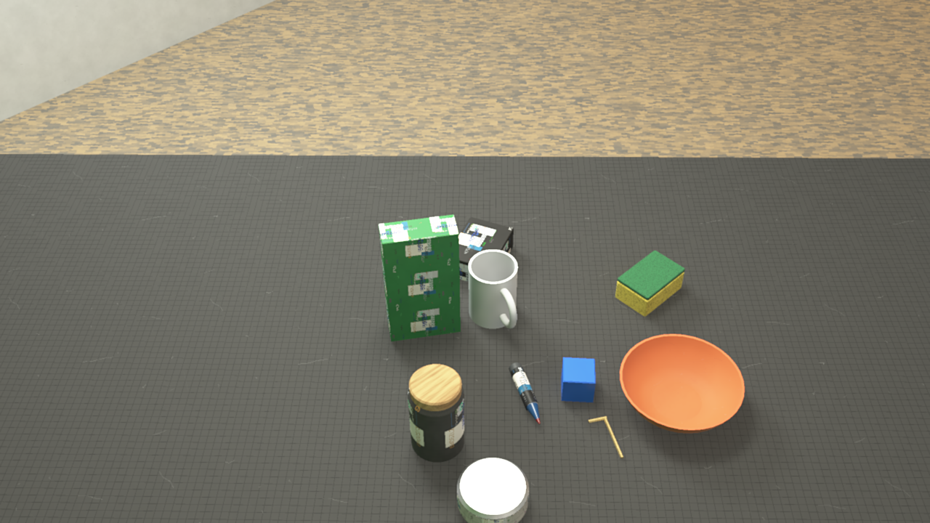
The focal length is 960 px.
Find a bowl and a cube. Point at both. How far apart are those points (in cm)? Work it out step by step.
Bowl: at (681, 383), depth: about 127.7 cm
Cube: at (578, 380), depth: about 123.4 cm
Gap across the image: about 14.3 cm
Depth gap = 127.7 - 123.4 = 4.3 cm
Total distance = sqrt(gap across the image^2 + depth gap^2) = sqrt(14.3^2 + 4.3^2) = 14.9 cm
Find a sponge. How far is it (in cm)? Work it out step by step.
Location: (649, 282)
Edge pixels: (624, 303), (675, 262)
Size in pixels = sqrt((675 - 624)^2 + (303 - 262)^2) = 65 px
Actual size: about 9.7 cm
Distance from the camera = focal length * actual size / size in pixels = 960 * 9.7 / 65 = 143.3 cm
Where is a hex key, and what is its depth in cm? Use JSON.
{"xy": [610, 432], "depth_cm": 122.0}
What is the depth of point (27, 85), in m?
3.243
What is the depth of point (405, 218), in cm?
153.0
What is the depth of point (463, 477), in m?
1.137
